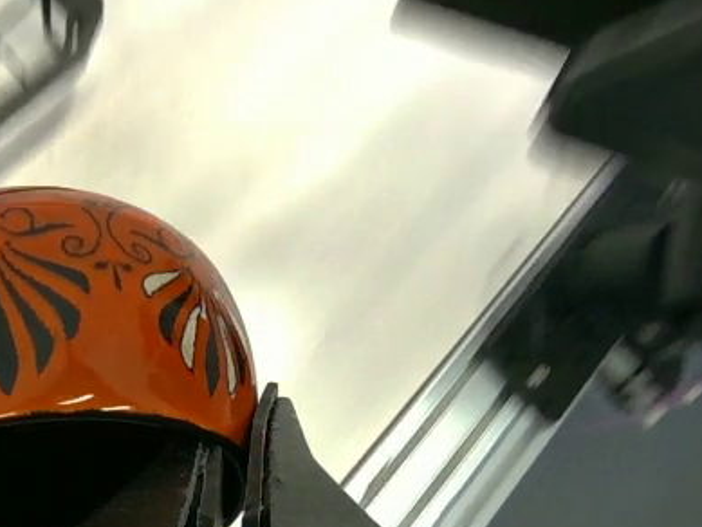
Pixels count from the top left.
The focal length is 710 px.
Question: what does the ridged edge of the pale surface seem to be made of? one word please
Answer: metal

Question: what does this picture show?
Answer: a glossy orange cup with dark and white painted patterns is at the gripper's fingers, above a pale surface with a metal edge.

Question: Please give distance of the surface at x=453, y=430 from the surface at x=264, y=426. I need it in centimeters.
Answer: roughly 31.8 centimeters

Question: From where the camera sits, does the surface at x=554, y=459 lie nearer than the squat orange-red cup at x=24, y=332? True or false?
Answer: false

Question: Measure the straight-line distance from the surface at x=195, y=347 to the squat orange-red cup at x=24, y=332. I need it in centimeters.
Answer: roughly 2.8 centimeters

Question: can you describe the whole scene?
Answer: a shiny orange cup decorated with black swirls and petal shapes sits at the lower left, right by the dark gripper fingers. behind it is a bright, pale surface with a ridged metallic edge running diagonally. blurry dark equipment fills the right side, and part of a grey object shows in the top left corner.

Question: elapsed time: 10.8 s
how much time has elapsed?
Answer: 10.8 seconds

